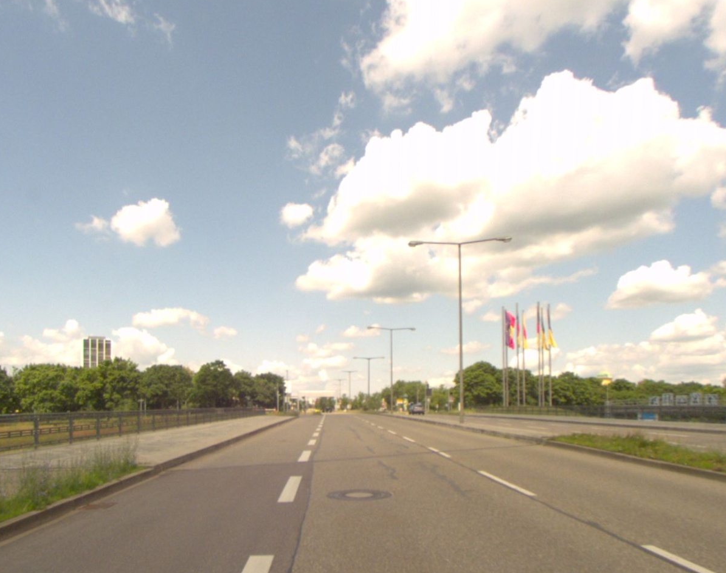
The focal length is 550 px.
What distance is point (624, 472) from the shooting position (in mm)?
11407

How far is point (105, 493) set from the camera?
885 centimetres

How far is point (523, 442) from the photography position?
18892 mm

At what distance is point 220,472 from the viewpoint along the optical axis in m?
12.5

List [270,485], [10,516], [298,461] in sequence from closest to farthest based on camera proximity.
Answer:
[10,516] < [270,485] < [298,461]

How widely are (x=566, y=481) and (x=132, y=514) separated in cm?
770

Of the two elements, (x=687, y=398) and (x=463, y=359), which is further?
(x=687, y=398)

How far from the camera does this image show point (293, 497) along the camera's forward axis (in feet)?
28.6

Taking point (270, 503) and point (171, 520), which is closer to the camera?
point (171, 520)

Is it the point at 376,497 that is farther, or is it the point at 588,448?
the point at 588,448

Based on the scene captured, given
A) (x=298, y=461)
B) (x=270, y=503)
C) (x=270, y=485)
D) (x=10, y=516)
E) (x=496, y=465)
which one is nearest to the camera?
(x=10, y=516)

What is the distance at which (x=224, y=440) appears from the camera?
20.7 m

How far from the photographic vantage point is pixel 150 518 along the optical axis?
7.42 m

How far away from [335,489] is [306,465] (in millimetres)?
4427

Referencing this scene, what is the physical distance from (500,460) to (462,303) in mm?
18773

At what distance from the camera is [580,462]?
13.1 metres

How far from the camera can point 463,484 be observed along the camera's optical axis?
996 cm

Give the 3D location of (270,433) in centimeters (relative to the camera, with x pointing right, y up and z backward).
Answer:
(-520, -799, -2920)

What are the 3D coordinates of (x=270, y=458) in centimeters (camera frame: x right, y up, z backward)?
(-278, -500, -1546)

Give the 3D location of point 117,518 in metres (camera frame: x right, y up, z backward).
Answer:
(-3.70, -3.40, -7.42)

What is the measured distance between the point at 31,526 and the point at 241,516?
9.36 feet

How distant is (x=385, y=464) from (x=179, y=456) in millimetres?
5992

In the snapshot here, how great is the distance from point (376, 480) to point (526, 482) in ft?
9.15
